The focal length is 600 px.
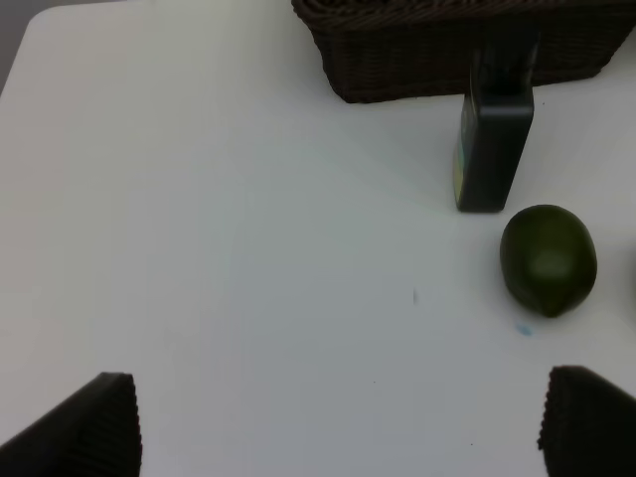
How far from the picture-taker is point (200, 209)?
0.458 m

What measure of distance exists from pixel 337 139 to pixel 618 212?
219 millimetres

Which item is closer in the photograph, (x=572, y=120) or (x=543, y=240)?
(x=543, y=240)

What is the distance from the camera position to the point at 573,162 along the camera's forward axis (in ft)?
1.548

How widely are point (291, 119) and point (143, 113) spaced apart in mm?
128

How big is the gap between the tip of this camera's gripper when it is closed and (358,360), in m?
0.264

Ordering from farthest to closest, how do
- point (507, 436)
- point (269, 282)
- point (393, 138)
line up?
point (393, 138) → point (269, 282) → point (507, 436)

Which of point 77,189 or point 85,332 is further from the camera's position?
point 77,189

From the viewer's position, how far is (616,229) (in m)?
0.435

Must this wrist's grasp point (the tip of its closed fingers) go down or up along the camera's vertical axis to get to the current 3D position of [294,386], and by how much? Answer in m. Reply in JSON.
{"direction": "down", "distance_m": 0.059}

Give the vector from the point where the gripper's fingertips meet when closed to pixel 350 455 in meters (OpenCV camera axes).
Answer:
(0.012, 0.093, 0.226)

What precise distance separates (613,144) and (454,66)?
0.458ft

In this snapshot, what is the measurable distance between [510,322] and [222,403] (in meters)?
0.191

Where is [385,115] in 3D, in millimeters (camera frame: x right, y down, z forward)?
(52, -107, 509)

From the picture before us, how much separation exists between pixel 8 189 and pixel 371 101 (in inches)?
11.80

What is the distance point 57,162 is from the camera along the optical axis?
490 millimetres

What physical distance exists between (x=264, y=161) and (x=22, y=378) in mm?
230

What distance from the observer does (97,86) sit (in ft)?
1.775

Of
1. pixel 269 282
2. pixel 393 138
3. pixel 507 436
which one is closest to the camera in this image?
pixel 507 436

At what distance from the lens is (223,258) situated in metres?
0.432

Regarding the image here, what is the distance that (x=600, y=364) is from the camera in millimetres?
377

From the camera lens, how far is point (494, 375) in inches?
14.77

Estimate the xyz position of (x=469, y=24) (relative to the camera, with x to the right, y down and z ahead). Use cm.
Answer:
(10.7, -15.9, 44.4)

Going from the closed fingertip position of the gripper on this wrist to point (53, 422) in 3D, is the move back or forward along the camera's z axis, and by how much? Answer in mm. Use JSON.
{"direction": "back", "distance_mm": 26}

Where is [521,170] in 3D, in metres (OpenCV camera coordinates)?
(0.153, -0.056, 0.469)

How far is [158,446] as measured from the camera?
0.355m

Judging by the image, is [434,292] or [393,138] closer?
[434,292]
